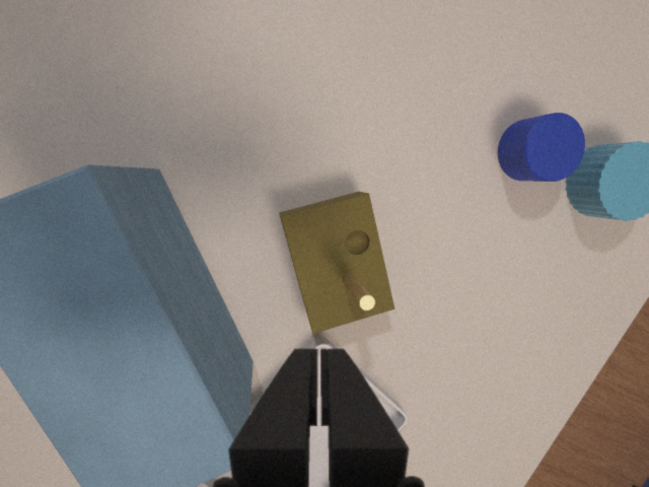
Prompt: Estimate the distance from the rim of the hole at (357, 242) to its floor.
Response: about 0.4 cm

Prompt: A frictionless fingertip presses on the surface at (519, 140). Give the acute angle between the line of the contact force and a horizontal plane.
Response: about 0°

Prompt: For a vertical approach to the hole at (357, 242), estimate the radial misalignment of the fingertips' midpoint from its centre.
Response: about 4.1 cm

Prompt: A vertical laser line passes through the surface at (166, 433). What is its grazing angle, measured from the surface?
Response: about 90°

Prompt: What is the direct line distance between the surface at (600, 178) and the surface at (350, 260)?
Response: about 16.2 cm

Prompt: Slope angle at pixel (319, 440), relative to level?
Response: about 0°

